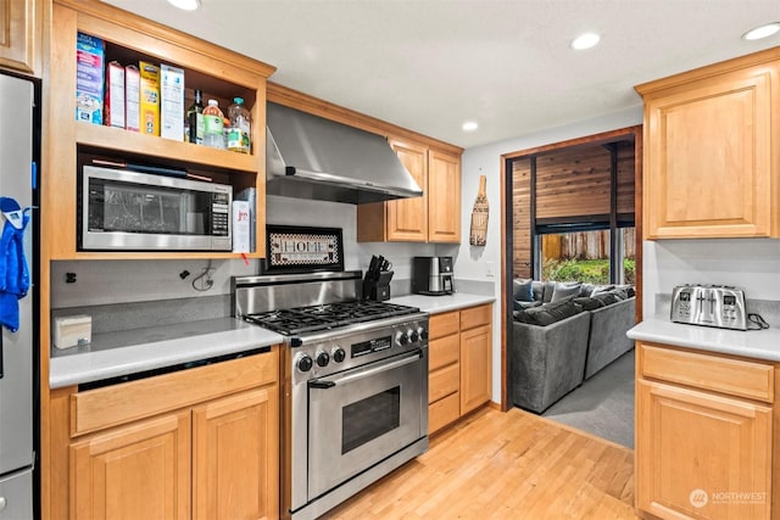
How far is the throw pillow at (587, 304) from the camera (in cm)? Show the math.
Edge pixels: (576, 304), (604, 304)
True size ≈ 27.7 cm
Size in pixels = 604 - 576 = 28 px
Focal length ≈ 380 px
Distance from the camera = focal length · true size / size in pixels = 380 · 27.7 / 28 = 375.9 cm
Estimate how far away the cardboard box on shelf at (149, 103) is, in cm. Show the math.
Edge pixels: (149, 63), (149, 134)
True size ≈ 30.6 cm
Size in pixels = 134 - 63 = 71 px
Distance from the camera = focal length · true size / size in pixels = 380 · 30.6 / 71 = 163.8 cm
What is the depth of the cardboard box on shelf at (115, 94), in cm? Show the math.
Edge pixels: (115, 61), (115, 127)
True size ≈ 27.1 cm
Size in pixels = 127 - 61 = 66 px
Distance from the camera = focal length · true size / size in pixels = 380 · 27.1 / 66 = 156.0 cm
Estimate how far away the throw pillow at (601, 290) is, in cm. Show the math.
Edge pixels: (590, 293), (614, 286)
True size ≈ 33.3 cm
Size in pixels = √((614 - 590)² + (293 - 286)²) = 25 px
Distance from the camera = focal length · true size / size in pixels = 380 · 33.3 / 25 = 506.2 cm
